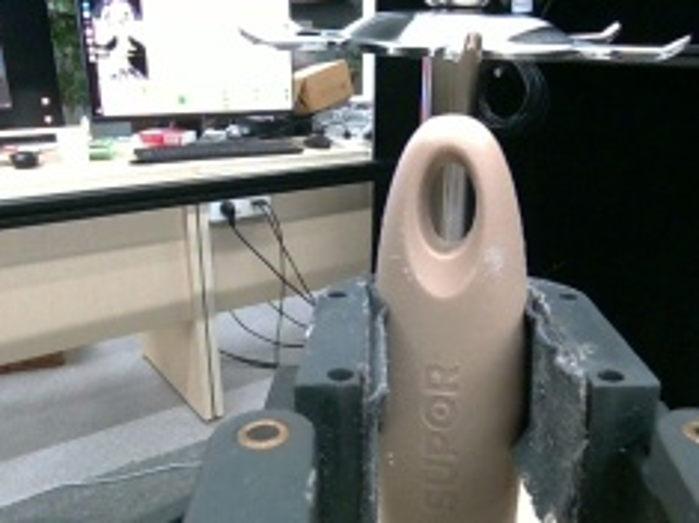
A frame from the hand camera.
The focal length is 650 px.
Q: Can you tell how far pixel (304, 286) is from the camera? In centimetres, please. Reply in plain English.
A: Pixel (304, 286) appears at a camera distance of 190.9 centimetres.
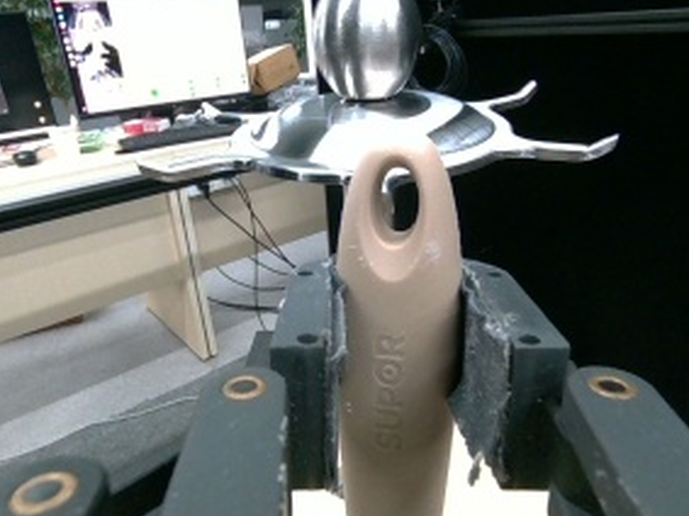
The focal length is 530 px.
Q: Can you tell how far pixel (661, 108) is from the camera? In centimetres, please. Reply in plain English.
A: Pixel (661, 108) appears at a camera distance of 100.6 centimetres.
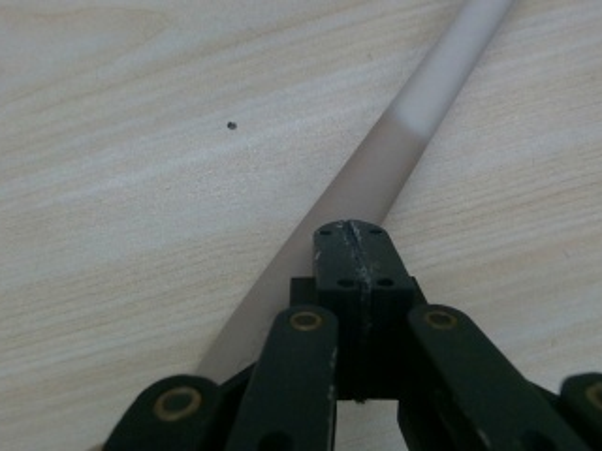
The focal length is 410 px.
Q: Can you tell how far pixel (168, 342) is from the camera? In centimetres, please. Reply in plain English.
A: Pixel (168, 342) appears at a camera distance of 12.7 centimetres.
